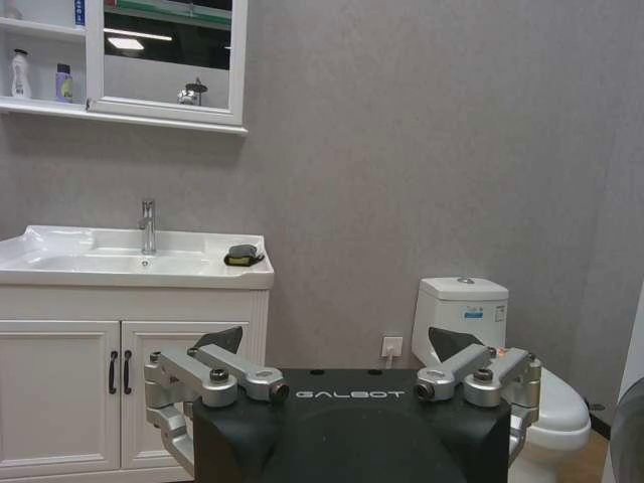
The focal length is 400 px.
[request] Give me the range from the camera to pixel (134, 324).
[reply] approx. 100.3 cm
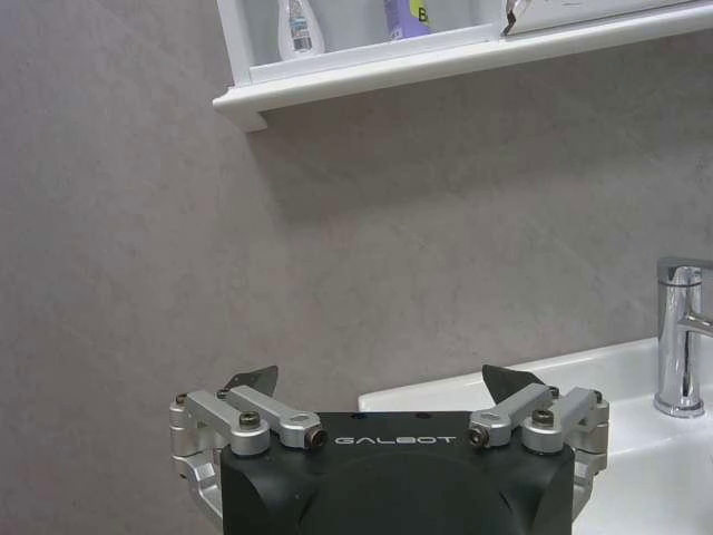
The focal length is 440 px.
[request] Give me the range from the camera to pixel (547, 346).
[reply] approx. 59.3 cm
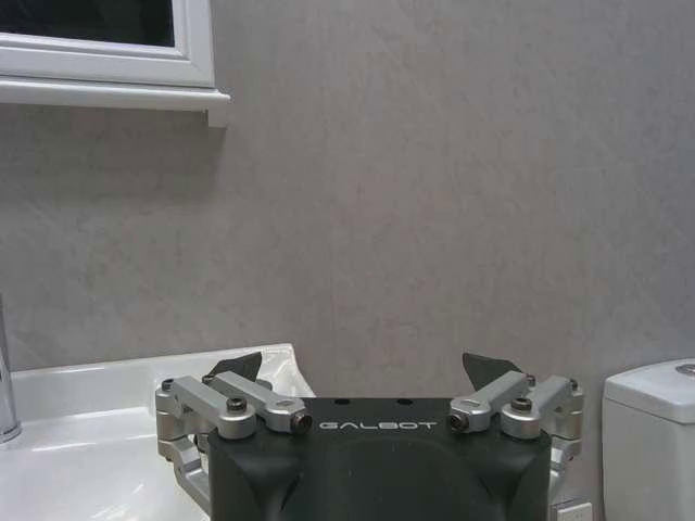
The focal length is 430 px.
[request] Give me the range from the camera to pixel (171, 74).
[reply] approx. 54.9 cm
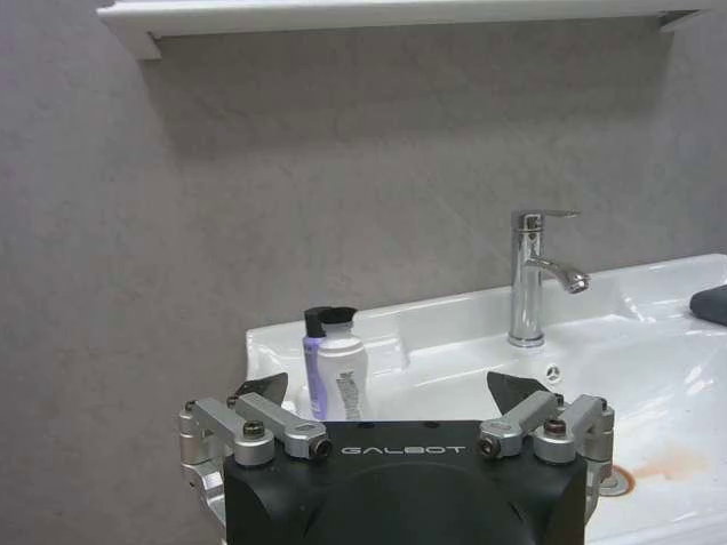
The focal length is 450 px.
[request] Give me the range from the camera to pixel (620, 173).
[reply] approx. 71.1 cm
